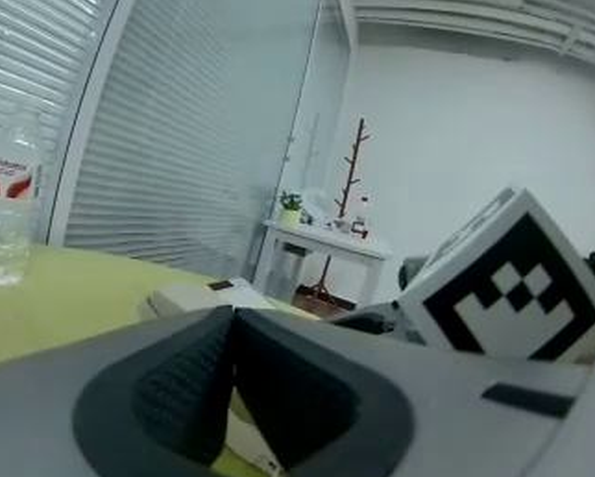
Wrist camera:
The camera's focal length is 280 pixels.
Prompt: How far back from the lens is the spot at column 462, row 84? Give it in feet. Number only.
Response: 7.5

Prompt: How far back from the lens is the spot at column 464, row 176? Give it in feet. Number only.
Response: 7.8

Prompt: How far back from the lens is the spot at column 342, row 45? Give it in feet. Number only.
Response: 6.6

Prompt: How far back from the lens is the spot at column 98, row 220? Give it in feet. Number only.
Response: 1.7

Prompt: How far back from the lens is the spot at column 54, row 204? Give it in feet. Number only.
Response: 1.3

